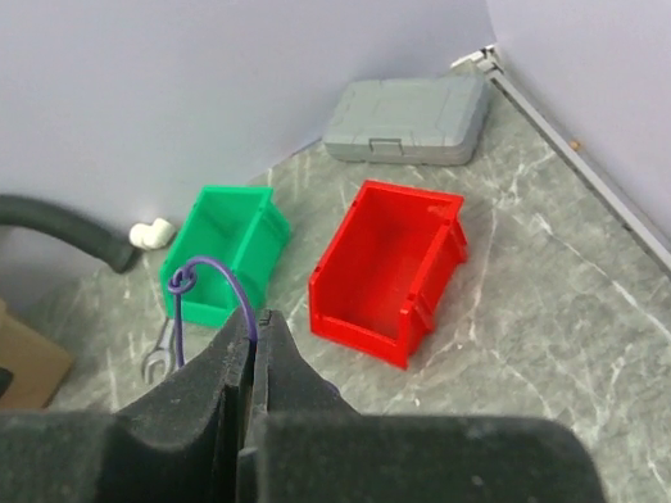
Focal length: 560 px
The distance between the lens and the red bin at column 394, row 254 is twenty-six inches.
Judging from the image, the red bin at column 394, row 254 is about seven inches long.
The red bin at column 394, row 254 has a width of five inches.
